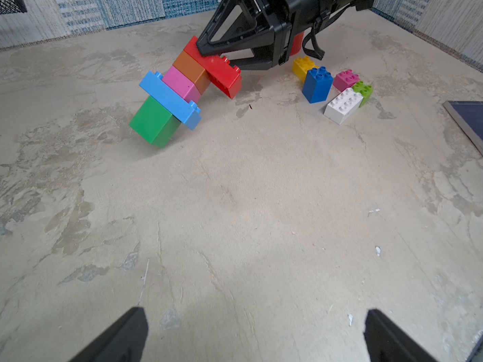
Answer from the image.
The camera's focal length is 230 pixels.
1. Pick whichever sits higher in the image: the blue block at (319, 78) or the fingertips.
The blue block at (319, 78).
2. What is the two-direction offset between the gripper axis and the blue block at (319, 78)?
Right 3.7 in, up 2.9 in.
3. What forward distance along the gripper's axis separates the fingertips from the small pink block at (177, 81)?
8.2 in.
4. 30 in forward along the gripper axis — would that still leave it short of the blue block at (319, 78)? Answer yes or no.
No.
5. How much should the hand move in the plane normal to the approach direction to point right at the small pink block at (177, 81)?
Left 3.5 in, up 2.9 in.
